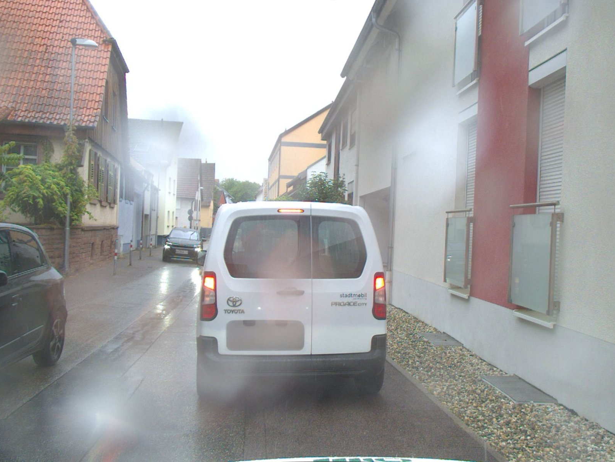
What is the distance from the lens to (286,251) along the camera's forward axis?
216 inches

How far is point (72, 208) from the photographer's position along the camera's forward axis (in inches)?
716

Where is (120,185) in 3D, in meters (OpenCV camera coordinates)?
(-8.23, -1.92, 27.71)

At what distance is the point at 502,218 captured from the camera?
24.6 feet

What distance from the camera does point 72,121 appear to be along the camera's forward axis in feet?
62.0

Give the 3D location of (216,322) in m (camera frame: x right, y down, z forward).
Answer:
(-0.79, 0.75, 5.40)

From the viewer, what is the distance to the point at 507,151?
746 centimetres

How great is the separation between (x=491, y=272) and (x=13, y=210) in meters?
15.6

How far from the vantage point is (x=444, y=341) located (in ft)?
29.2

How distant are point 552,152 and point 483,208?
5.70 ft

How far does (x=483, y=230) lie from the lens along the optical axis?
8.21 meters

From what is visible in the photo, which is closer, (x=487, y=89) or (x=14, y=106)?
(x=487, y=89)

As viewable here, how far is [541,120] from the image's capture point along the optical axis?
678 centimetres

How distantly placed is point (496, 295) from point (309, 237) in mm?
3224

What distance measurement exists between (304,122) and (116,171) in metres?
29.8

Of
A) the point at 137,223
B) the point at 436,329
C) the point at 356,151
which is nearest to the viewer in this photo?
the point at 436,329

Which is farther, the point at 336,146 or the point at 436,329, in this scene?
the point at 336,146

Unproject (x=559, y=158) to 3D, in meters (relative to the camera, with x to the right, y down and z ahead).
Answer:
(2.64, -0.72, 6.42)

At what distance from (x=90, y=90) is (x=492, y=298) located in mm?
16147

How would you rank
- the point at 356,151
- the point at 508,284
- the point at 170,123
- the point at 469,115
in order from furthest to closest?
the point at 170,123 → the point at 356,151 → the point at 469,115 → the point at 508,284

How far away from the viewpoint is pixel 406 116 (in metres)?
13.2

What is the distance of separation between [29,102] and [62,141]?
5.42 ft

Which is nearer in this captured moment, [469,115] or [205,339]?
[205,339]
